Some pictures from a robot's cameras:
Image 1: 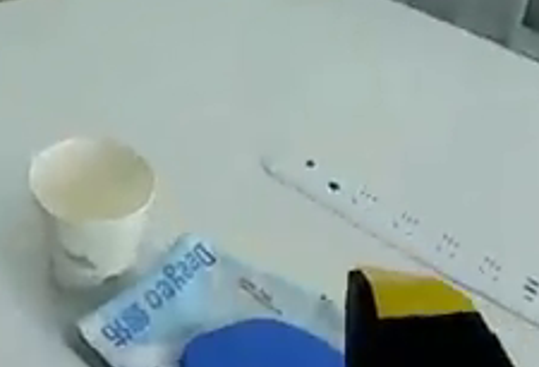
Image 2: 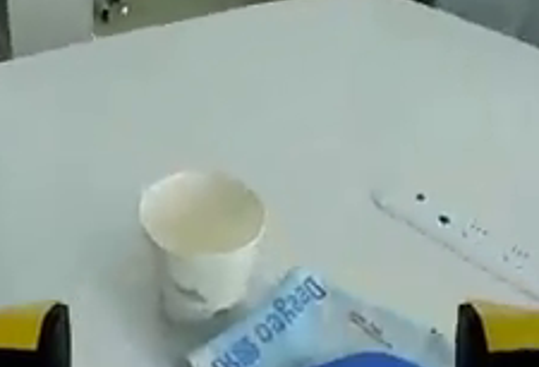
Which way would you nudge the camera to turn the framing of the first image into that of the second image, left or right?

Left

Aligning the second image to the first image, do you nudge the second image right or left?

Left

